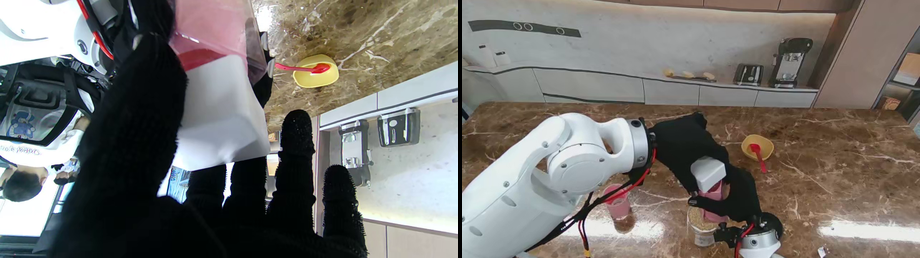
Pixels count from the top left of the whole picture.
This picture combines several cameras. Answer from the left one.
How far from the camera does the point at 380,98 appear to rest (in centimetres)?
61.7

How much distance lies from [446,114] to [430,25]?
264 mm

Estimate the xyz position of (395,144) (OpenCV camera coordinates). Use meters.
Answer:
(0.474, 0.038, 0.560)

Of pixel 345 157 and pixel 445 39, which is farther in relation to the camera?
pixel 345 157

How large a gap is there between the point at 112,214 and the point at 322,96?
0.652 m

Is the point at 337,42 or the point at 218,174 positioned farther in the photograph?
the point at 337,42

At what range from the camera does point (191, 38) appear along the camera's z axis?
0.301 ft

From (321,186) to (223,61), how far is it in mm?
794

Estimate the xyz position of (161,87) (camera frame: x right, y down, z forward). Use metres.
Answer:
(-0.022, -0.014, 0.061)

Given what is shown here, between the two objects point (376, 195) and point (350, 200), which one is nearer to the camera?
point (350, 200)

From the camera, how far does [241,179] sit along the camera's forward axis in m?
0.126

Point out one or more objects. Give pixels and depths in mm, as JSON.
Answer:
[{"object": "white lid", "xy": [221, 114], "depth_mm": 87}, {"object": "yellow bowl", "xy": [315, 75], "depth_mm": 455}]

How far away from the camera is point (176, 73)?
2.60 inches

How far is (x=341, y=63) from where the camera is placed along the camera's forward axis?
449 millimetres

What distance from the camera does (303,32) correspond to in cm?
37.5

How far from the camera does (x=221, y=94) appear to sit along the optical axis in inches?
3.51

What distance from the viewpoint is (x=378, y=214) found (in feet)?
1.838

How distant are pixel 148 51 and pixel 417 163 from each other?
0.682 m
